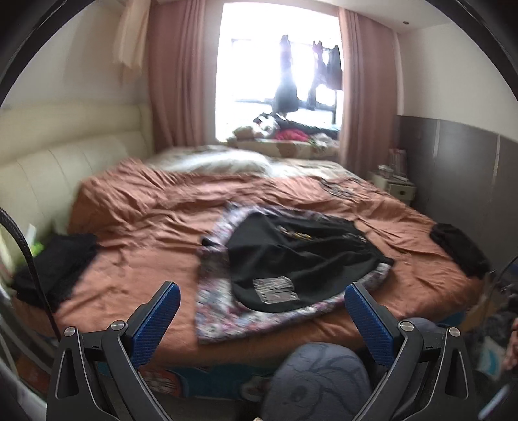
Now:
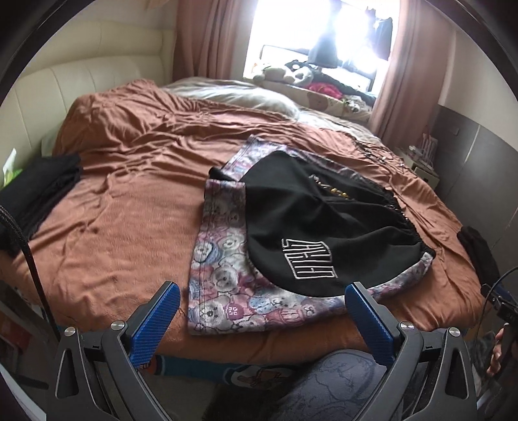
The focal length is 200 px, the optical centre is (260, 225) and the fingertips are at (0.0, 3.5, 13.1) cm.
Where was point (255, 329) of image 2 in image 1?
[240, 336]
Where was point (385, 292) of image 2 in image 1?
[339, 302]
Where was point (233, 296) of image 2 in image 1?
[225, 319]
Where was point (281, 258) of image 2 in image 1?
[255, 292]
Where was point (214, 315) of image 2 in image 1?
[214, 331]
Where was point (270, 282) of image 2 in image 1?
[248, 308]
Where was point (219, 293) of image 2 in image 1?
[216, 319]
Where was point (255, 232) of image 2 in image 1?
[236, 279]
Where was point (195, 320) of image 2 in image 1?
[202, 334]
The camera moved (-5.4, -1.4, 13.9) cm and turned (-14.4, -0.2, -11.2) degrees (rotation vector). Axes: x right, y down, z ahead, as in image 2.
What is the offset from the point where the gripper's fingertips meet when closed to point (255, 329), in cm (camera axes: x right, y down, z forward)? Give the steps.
In image 1: (240, 336)
Lens distortion: too large to triangulate
Estimated depth ≈ 18.6 cm
Right of the camera ≈ -0.6 cm
Down from the camera ≈ 10.7 cm
Offset = (right, down, depth) - fingertips = (-0.6, 10.7, 18.6) - (0.0, 3.5, 13.1) = (-0.6, 7.2, 5.5) cm
Between the fingers? no
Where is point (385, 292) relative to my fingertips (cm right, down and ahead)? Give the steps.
In image 1: (339, 302)
Lens distortion: too large to triangulate
Estimated depth ≈ 24.3 cm
Right of the camera ≈ 18.5 cm
Down from the camera ≈ 10.0 cm
Offset = (right, down, depth) - fingertips = (18.5, 10.0, 24.3) - (0.0, 3.5, 13.1) = (18.5, 6.5, 11.2) cm
Between the fingers? no
